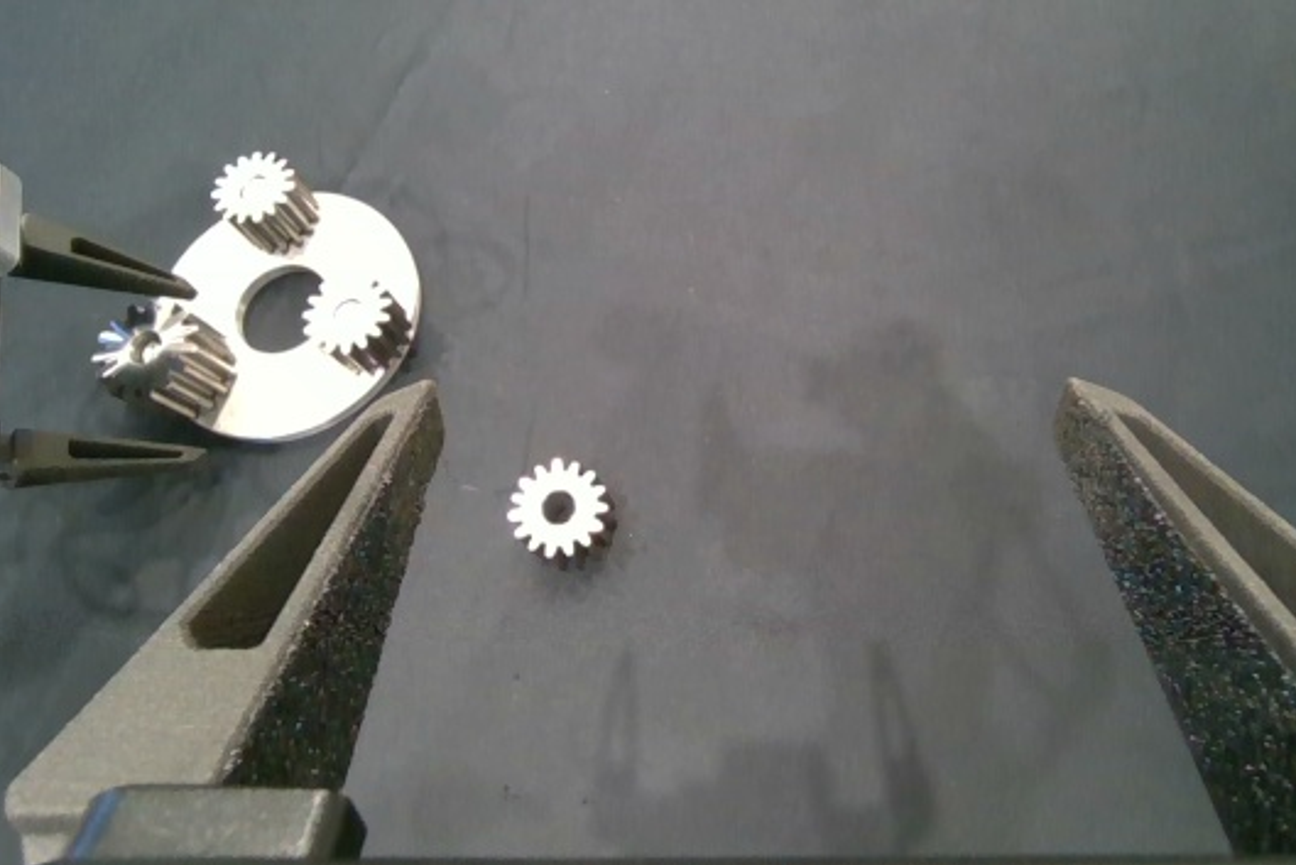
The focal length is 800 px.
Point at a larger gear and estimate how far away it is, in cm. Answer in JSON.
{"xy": [165, 358], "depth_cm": 35.6}
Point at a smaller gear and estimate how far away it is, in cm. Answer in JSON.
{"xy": [263, 199], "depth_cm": 38.5}
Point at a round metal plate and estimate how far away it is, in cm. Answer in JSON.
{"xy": [297, 393], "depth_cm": 38.1}
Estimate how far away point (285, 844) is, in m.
0.060
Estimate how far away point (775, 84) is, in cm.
42.9
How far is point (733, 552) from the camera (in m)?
0.348
